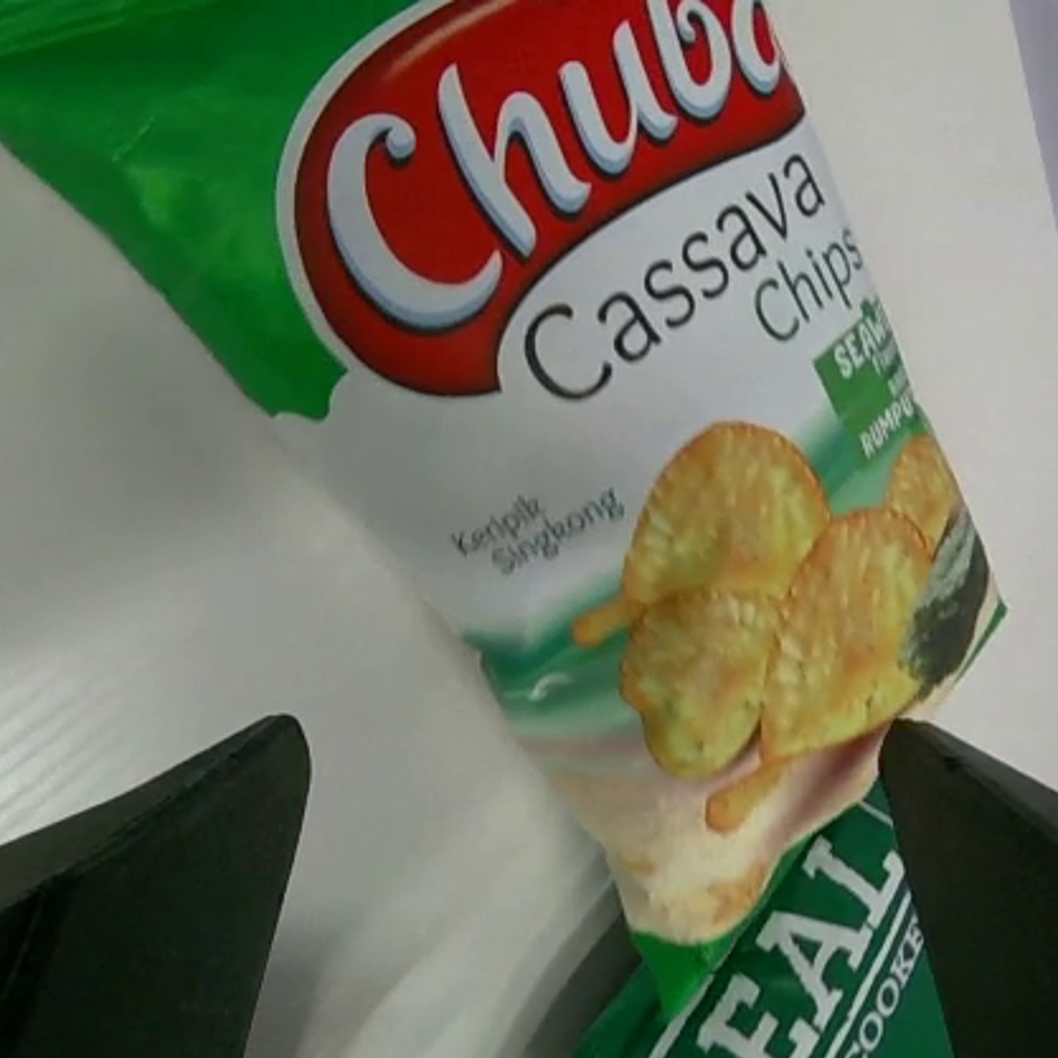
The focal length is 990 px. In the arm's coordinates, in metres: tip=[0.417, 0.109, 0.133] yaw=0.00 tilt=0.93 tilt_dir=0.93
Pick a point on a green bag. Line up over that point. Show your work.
Green bag: pixel (521, 254)
Going straight down, the gripper lands at: (294, 628)
Error right in the image ≈ 0.019 m
Error up in the image ≈ 0.080 m
Image right, in the arm's axes = (cos(yaw), sin(yaw)) = (cos(0.00), sin(0.00)) = (1.000, 0.000)
Image up, in the arm's axes = (-sin(yaw), cos(yaw)) = (0.000, 1.000)
Move = error right × image right + error up × image up = 0.019 × (1.000, 0.000) + 0.080 × (0.000, 1.000) = (0.019, 0.080) m
Goal = tip + move = (0.417, 0.109) + (0.019, 0.080) = (0.436, 0.189) m
Distance to move = √(0.019² + 0.080²) = 0.082 m
Lined up before moving (within 0.02 m)? 0.082 ≥ 0.02, so no
